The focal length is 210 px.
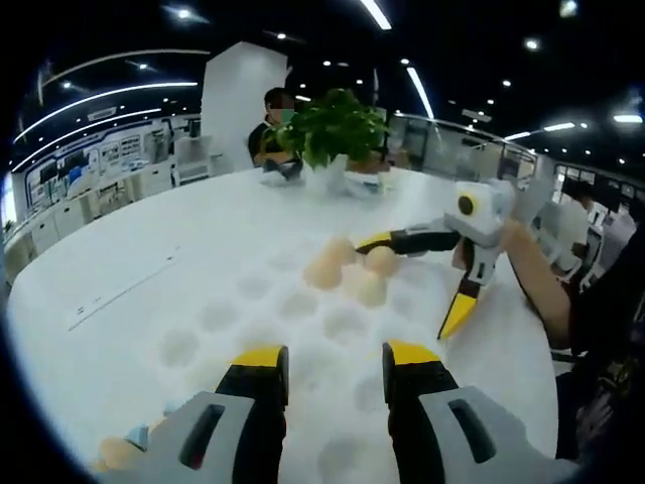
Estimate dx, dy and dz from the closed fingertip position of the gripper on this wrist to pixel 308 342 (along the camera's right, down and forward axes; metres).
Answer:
(-0.015, 0.028, 0.036)

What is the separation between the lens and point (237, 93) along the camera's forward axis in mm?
2433

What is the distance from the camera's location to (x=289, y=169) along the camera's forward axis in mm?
755

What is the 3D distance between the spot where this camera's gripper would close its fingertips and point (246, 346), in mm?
76

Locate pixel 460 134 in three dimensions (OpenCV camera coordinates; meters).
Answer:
(3.323, -2.854, 4.205)

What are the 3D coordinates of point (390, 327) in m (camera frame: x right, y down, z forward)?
(0.054, 0.074, 0.180)

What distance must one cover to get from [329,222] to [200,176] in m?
2.52

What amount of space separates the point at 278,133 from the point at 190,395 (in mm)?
712

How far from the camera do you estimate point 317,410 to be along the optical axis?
0.11 meters

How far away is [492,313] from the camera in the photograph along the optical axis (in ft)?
0.76

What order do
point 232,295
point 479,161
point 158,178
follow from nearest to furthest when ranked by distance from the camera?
point 232,295
point 158,178
point 479,161

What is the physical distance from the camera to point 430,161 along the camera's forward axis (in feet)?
15.93

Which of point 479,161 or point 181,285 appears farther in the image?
point 479,161

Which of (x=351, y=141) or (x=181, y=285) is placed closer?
(x=181, y=285)

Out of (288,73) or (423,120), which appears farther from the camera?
(423,120)

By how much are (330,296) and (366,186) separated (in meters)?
0.54

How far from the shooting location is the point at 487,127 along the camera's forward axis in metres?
3.72

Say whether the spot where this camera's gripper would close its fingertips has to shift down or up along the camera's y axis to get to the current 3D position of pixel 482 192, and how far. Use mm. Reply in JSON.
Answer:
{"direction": "up", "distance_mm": 110}

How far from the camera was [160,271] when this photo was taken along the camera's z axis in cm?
25.7

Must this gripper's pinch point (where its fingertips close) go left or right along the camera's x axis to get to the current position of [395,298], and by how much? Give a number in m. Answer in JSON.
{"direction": "right", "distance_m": 0.071}

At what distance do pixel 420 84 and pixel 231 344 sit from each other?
525.2cm

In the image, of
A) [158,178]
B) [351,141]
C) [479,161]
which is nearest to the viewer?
[351,141]

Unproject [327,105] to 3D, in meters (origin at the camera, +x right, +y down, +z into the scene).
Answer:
(-0.011, -0.403, 0.518)

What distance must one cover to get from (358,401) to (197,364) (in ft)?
0.40

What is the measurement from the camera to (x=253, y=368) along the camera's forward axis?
7.6 centimetres

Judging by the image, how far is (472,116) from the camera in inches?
146.48

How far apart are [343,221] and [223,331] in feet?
1.20
